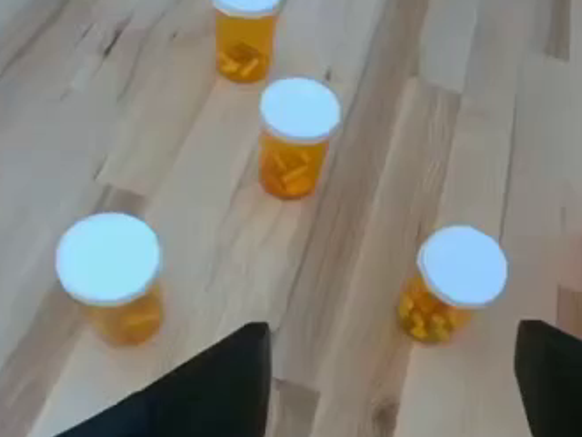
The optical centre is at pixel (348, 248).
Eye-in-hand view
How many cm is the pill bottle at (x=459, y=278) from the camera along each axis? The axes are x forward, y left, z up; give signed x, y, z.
28.7, -5.6, -1.5
